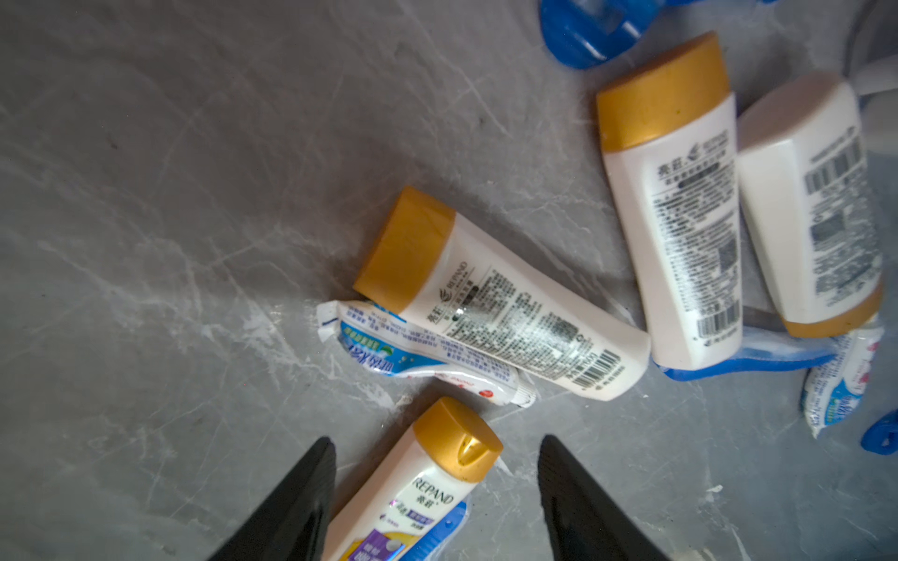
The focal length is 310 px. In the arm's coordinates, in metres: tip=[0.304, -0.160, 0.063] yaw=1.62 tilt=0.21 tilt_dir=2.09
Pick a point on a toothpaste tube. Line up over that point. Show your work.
Toothpaste tube: at (397, 349)
Going straight down, the gripper lands at: (424, 384)
Gap right in the image ~ -0.009 m
Gap up in the image ~ 0.013 m
Image right, in the arm's axes = (cos(yaw), sin(yaw)) = (cos(1.62), sin(1.62)) = (-0.049, 0.999)
Image up, in the arm's axes = (-sin(yaw), cos(yaw)) = (-0.999, -0.049)
Move = gap right * image right + gap up * image up = -0.009 * (-0.049, 0.999) + 0.013 * (-0.999, -0.049) = (-0.013, -0.010) m
Goal = tip + move = (0.304, -0.160) + (-0.013, -0.010) = (0.291, -0.170) m
Length of the move = sqrt((-0.013)**2 + (-0.010)**2) = 0.016 m
Lined up before moving (within 0.02 m)? 0.016 < 0.02, so yes
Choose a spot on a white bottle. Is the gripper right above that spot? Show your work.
White bottle: at (665, 108)
Going straight down, the gripper lands at: (424, 384)
Gap right in the image ~ 0.076 m
Gap up in the image ~ 0.090 m
Image right, in the arm's axes = (cos(yaw), sin(yaw)) = (cos(1.62), sin(1.62)) = (-0.049, 0.999)
Image up, in the arm's axes = (-sin(yaw), cos(yaw)) = (-0.999, -0.049)
Move = gap right * image right + gap up * image up = 0.076 * (-0.049, 0.999) + 0.090 * (-0.999, -0.049) = (-0.094, 0.072) m
Goal = tip + move = (0.304, -0.160) + (-0.094, 0.072) = (0.210, -0.088) m
Length of the move = sqrt((-0.094)**2 + 0.072**2) = 0.118 m
Lined up (within 0.02 m)? 0.118 >= 0.02, so no
